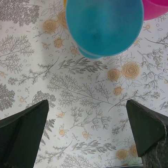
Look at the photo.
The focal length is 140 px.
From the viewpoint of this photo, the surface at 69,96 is 320mm away.
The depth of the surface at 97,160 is 342mm.
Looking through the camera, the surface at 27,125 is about 100mm away.
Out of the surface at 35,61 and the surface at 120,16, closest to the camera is the surface at 120,16.
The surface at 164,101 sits 322mm from the camera.
